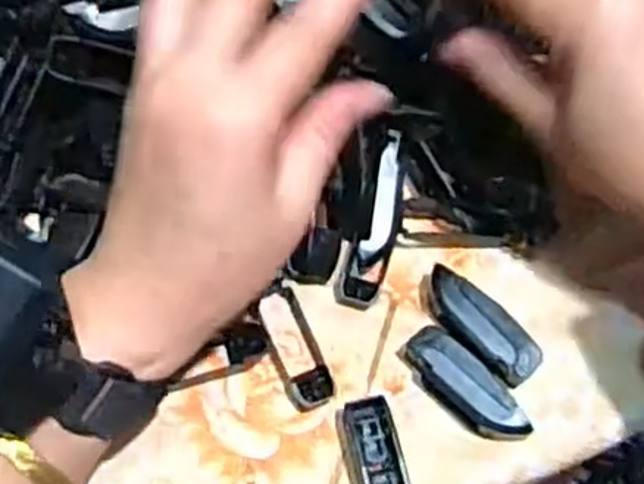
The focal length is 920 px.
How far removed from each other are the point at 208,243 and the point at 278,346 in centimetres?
9.3

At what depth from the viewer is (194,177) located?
28.0 cm

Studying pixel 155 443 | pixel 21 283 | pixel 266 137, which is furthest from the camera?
pixel 155 443

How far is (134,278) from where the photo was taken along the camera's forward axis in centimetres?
29.1

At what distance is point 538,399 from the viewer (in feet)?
1.174

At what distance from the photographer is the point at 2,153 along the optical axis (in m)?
0.364

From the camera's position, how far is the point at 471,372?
348 mm

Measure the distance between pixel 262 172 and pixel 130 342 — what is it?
0.068m

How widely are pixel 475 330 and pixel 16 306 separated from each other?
17.8 cm

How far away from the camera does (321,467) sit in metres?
0.345

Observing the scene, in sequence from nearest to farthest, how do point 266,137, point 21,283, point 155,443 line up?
point 21,283 → point 266,137 → point 155,443

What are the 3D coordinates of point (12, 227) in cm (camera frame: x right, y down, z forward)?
(-12.4, -0.5, 37.0)

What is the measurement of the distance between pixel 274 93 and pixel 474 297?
4.96 inches

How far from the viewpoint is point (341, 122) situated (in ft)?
1.029

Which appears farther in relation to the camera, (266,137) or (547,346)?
(547,346)

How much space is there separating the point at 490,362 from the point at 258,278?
0.106 metres

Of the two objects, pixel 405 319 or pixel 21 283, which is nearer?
pixel 21 283

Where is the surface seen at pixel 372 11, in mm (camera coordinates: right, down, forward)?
(20, -92, 387)

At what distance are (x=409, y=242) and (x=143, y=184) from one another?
0.438ft

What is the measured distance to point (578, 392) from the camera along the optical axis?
0.359 metres

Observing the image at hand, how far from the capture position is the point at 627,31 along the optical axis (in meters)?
0.292

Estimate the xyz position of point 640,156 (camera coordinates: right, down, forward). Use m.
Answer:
(0.101, -0.026, 0.301)

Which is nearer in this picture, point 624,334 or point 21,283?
point 21,283
